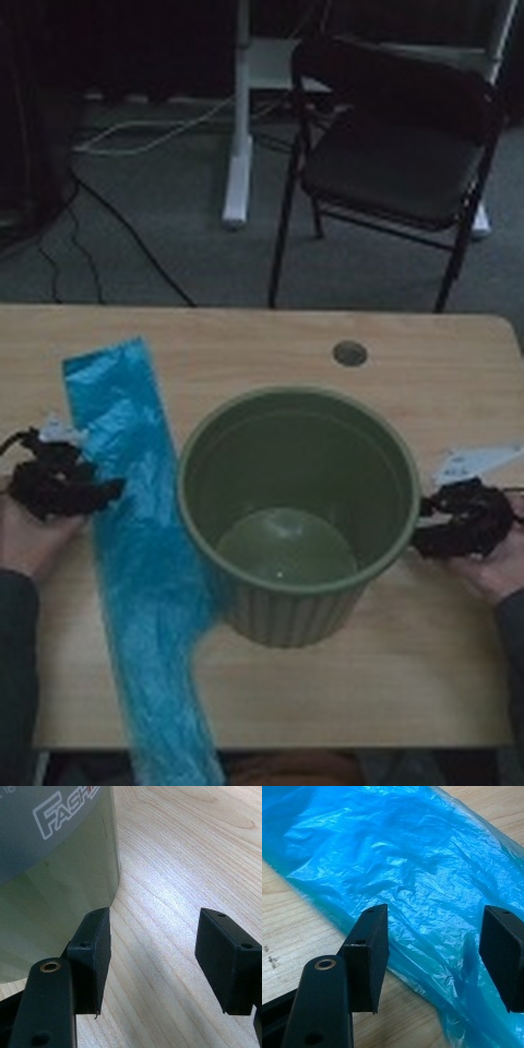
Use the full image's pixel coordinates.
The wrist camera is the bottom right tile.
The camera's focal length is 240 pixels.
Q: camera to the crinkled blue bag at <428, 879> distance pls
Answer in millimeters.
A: Looks like 134 millimeters.
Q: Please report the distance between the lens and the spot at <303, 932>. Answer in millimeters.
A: Roughly 118 millimeters from the viewpoint.
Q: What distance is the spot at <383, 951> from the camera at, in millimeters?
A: Roughly 90 millimeters.
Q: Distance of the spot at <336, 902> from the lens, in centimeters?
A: The depth is 12.6 centimeters.
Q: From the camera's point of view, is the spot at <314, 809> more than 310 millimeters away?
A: No
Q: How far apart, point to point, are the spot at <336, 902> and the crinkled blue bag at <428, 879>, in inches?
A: That's roughly 2.0 inches.
